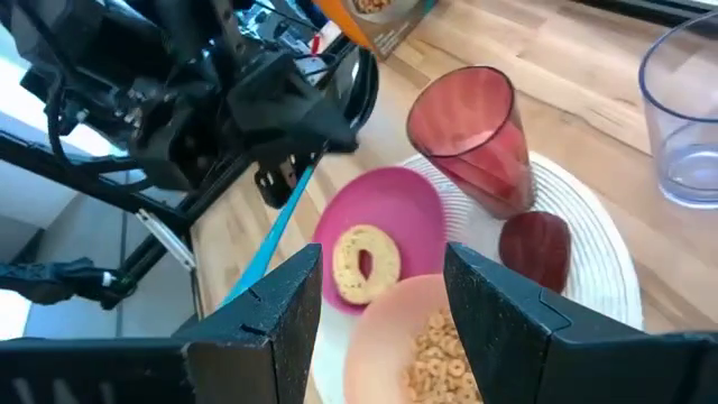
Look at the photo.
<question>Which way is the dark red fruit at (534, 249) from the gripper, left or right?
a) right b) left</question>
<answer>a)</answer>
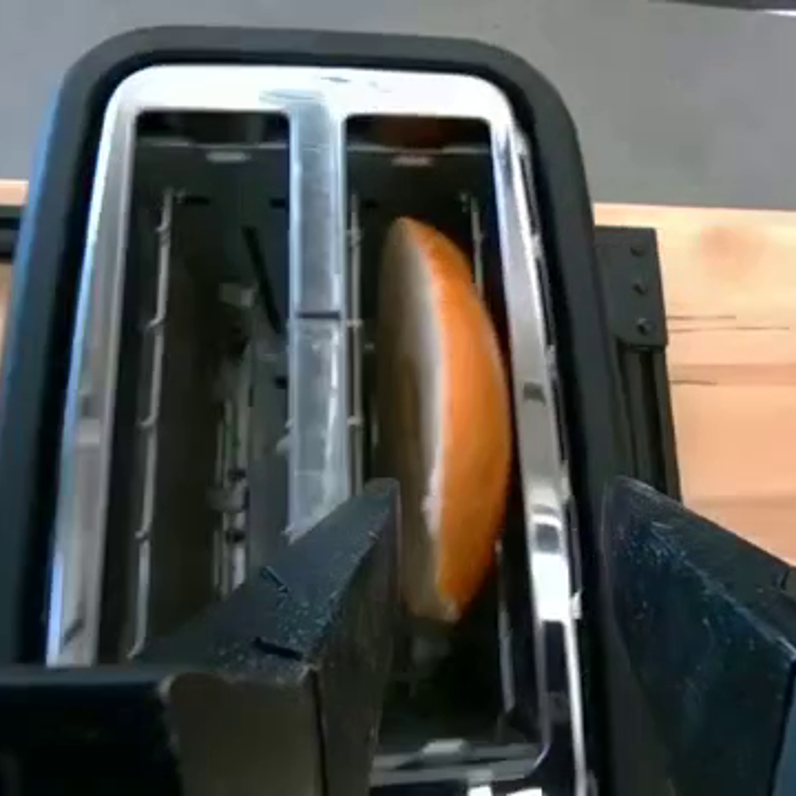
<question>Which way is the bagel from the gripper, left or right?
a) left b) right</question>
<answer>a)</answer>
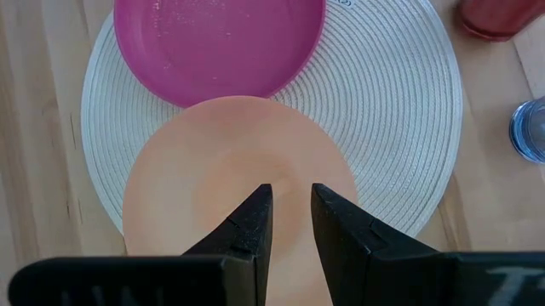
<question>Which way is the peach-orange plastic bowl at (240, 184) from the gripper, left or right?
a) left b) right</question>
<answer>a)</answer>
